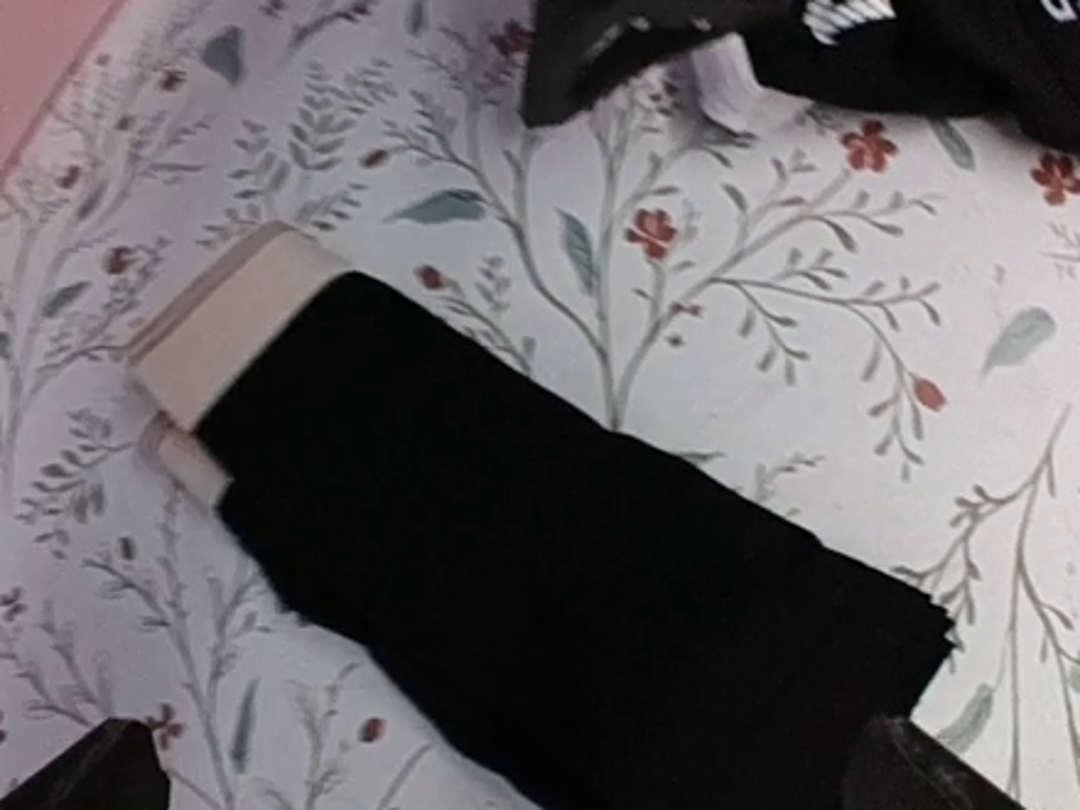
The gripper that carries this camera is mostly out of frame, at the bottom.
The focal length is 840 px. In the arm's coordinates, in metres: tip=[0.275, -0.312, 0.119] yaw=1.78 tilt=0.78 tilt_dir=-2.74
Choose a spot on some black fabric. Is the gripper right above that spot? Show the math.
Black fabric: pixel (617, 634)
Where the gripper would land: (591, 699)
Gap right in the picture ≈ 0.006 m
Gap up in the picture ≈ 0.016 m
Picture right, in the arm's axes = (cos(yaw), sin(yaw)) = (cos(1.78), sin(1.78)) = (-0.208, 0.978)
Picture up, in the arm's axes = (-sin(yaw), cos(yaw)) = (-0.978, -0.208)
Move = gap right * picture right + gap up * picture up = 0.006 * (-0.208, 0.978) + 0.016 * (-0.978, -0.208) = (-0.017, 0.003) m
Target = tip + move = (0.275, -0.312) + (-0.017, 0.003) = (0.258, -0.309) m
Distance to move = sqrt((-0.017)^2 + 0.003^2) = 0.017 m
Lined up (within 0.02 m)? 0.017 < 0.02, so yes
